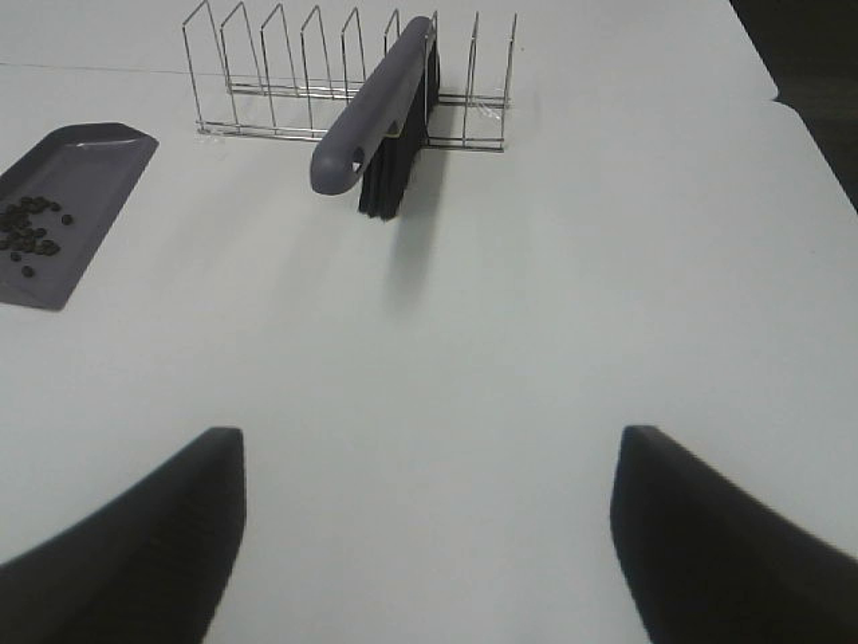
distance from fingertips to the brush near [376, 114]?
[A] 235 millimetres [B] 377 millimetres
B
